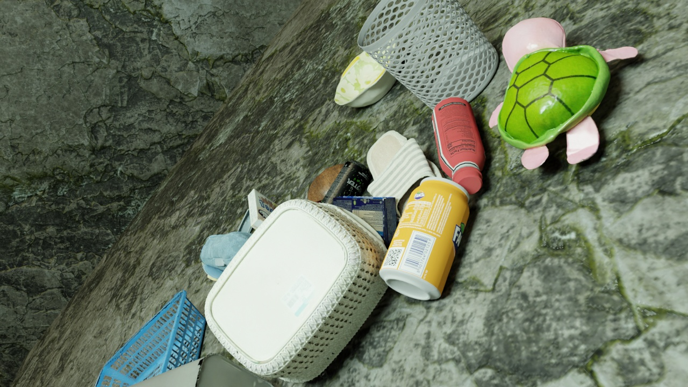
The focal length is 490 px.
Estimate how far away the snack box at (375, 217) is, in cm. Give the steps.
Edges: (333, 198), (390, 242)
Real size ≈ 11.3 cm
Size in the image = √((390 − 333)² + (242 − 198)²) = 72 px
Depth = focal length × real size / size in the image = 490 × 11.3 / 72 = 76.9 cm
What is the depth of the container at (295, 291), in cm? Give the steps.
Edges: (359, 218), (242, 365)
Real size ≈ 25.0 cm
Size in the image = √((359 − 242)² + (365 − 218)²) = 188 px
Depth = focal length × real size / size in the image = 490 × 25.0 / 188 = 65.2 cm
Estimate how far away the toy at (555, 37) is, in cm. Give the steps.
Edges: (565, 34), (521, 161)
Real size ≈ 16.5 cm
Size in the image = √((565 − 521)² + (161 − 34)²) = 134 px
Depth = focal length × real size / size in the image = 490 × 16.5 / 134 = 60.3 cm
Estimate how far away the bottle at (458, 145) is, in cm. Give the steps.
Edges: (452, 97), (469, 194)
Real size ≈ 13.9 cm
Size in the image = √((469 − 452)² + (194 − 97)²) = 98 px
Depth = focal length × real size / size in the image = 490 × 13.9 / 98 = 69.5 cm
